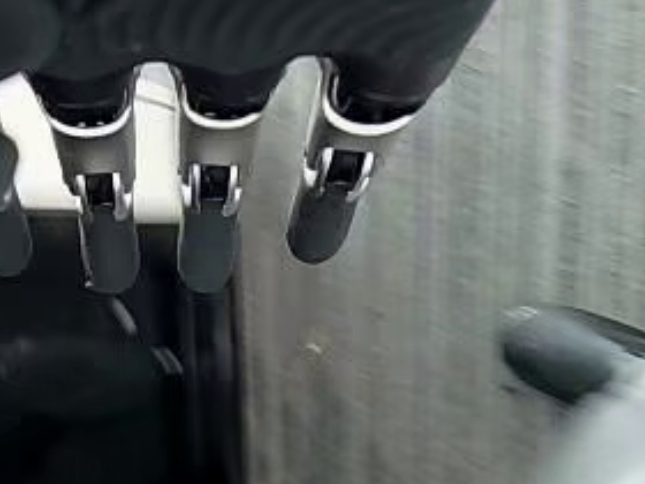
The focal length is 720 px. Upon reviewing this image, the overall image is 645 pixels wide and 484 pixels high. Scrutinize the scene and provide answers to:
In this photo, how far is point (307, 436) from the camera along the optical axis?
27.48 inches

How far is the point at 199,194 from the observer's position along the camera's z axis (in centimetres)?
17.5

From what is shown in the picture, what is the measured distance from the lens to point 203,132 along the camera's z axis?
154 mm

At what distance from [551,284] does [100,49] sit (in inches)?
22.95

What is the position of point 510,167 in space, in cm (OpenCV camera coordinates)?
(13.9, -5.2, 63.8)

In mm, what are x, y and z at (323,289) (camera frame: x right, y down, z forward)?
(1, 44, 689)

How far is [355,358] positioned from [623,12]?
1.036 feet

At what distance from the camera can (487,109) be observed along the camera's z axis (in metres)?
0.642

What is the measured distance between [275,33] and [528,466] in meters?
0.611

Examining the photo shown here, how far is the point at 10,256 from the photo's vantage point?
18.4 centimetres

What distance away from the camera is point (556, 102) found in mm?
628

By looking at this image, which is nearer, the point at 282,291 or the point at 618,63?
the point at 618,63

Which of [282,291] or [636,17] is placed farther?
[282,291]

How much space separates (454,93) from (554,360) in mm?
223

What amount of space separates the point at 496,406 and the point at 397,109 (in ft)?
1.762

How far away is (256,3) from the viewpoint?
83 millimetres

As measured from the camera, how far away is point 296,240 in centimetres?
20.8

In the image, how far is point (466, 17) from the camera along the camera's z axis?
0.106 m

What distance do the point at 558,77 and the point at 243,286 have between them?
11.78 inches

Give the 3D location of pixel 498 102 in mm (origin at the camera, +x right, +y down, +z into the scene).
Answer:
(128, -101, 640)
